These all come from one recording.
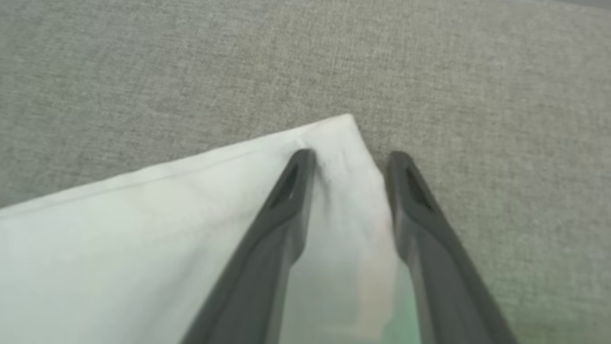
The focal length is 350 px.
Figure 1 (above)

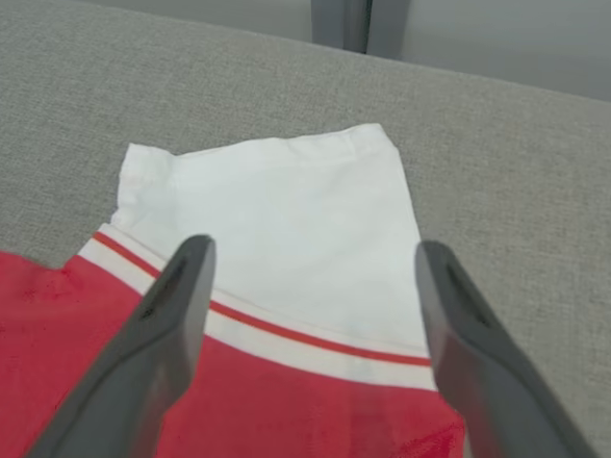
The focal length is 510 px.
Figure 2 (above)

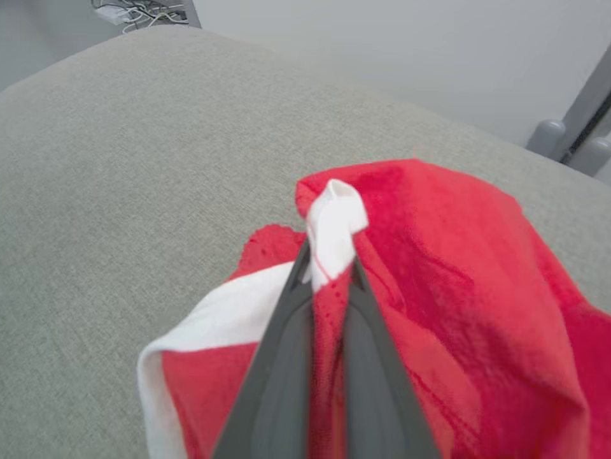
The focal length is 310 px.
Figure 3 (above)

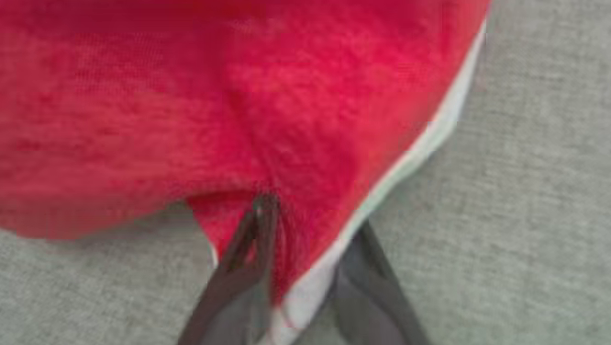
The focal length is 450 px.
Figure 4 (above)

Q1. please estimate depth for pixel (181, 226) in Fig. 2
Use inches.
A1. 8.7 inches

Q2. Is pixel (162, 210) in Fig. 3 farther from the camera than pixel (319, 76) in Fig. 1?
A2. yes

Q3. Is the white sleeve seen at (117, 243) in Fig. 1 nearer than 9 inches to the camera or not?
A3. yes

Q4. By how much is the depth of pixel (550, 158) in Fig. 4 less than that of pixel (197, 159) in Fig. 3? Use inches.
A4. 6.3 inches

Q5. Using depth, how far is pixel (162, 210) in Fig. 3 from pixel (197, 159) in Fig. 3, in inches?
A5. 2.1 inches

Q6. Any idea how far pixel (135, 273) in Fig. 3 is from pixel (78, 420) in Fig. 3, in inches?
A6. 3.2 inches

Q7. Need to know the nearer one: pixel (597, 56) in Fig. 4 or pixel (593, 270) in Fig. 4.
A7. pixel (593, 270) in Fig. 4

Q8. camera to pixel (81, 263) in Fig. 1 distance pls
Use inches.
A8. 3.9 inches

